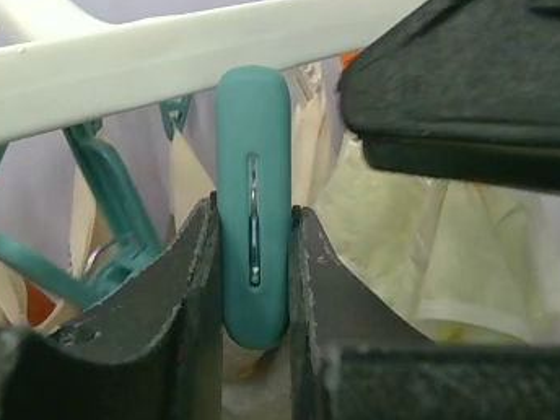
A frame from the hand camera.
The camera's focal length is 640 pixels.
From the wrist camera view, how far is the teal clip at (x=253, y=220) from the fingertips?
About 2.2 centimetres from the teal clip at (x=253, y=220).

